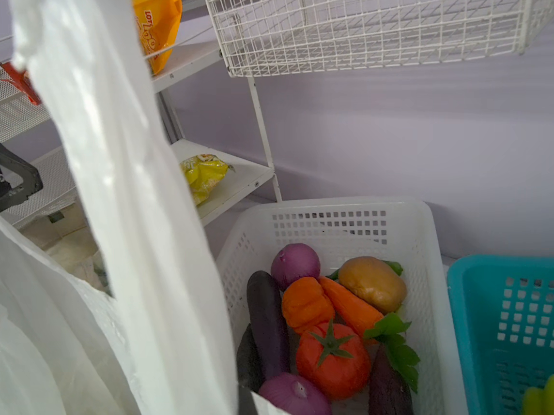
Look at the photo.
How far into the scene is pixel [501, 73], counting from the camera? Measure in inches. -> Roughly 15.0 in.
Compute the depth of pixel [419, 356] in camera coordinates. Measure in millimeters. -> Pixel [419, 356] sits about 354 mm away.
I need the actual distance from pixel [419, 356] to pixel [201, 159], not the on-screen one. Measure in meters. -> Close to 0.327 m.
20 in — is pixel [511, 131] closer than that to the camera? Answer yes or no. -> Yes
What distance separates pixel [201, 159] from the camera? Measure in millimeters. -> Its depth is about 431 mm.
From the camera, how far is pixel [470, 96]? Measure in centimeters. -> The depth is 41.0 cm.
